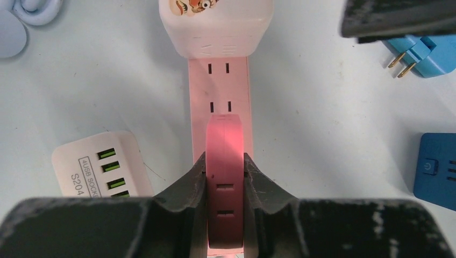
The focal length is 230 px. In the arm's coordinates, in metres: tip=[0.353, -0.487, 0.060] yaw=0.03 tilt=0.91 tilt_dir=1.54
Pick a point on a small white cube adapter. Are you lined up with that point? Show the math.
Small white cube adapter: pixel (97, 162)
Where the gripper would land if lowered straight down: (227, 158)
Error right in the image ≈ -0.089 m
Error up in the image ≈ -0.003 m
Image right, in the arm's axes = (cos(yaw), sin(yaw)) = (cos(0.03), sin(0.03)) = (1.000, 0.030)
Image up, in the arm's axes = (-sin(yaw), cos(yaw)) = (-0.030, 1.000)
Move = error right × image right + error up × image up = -0.089 × (1.000, 0.030) + (-0.003) × (-0.030, 1.000) = (-0.089, -0.006) m
Goal = tip + move = (0.353, -0.487) + (-0.089, -0.006) = (0.264, -0.493) m
Length of the move = √((-0.089)² + (-0.006)²) = 0.089 m
Lined up (within 0.02 m)? 0.089 ≥ 0.02, so no
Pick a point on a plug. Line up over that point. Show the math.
Plug: pixel (434, 188)
Where the gripper would land if lowered straight down: (227, 158)
Error right in the image ≈ 0.172 m
Error up in the image ≈ -0.029 m
Image right, in the arm's axes = (cos(yaw), sin(yaw)) = (cos(0.03), sin(0.03)) = (1.000, 0.030)
Image up, in the arm's axes = (-sin(yaw), cos(yaw)) = (-0.030, 1.000)
Move = error right × image right + error up × image up = 0.172 × (1.000, 0.030) + (-0.029) × (-0.030, 1.000) = (0.173, -0.024) m
Goal = tip + move = (0.353, -0.487) + (0.173, -0.024) = (0.526, -0.511) m
Length of the move = √(0.173² + (-0.024)²) = 0.175 m
Lined up to begin with (within 0.02 m)? 0.175 ≥ 0.02, so no
